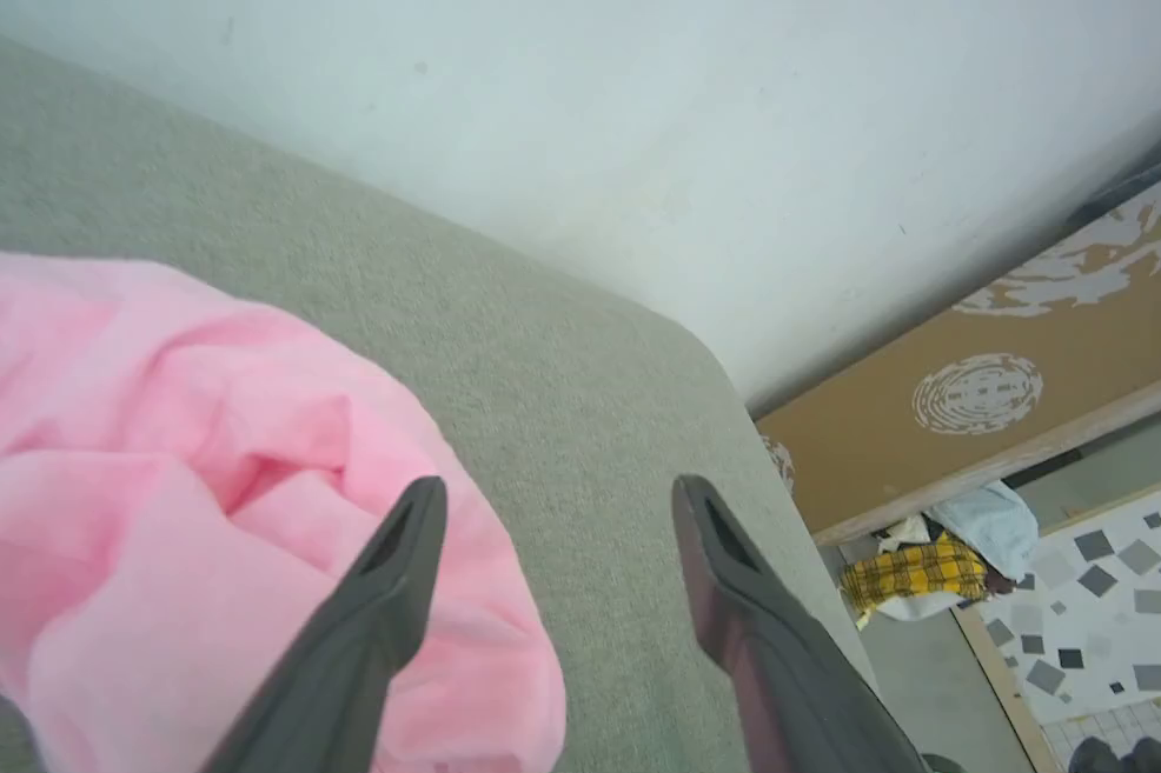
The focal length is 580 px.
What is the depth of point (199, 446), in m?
0.173
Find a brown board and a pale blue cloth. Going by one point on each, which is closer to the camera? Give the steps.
Brown board: pixel (1067, 354), depth: about 81.4 cm
Pale blue cloth: pixel (990, 524), depth: about 121.8 cm
Compare the depths: 81.4 < 121.8
Answer: brown board
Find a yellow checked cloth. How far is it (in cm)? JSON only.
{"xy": [914, 570], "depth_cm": 124.1}
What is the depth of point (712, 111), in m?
0.558
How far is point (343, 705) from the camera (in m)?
0.063
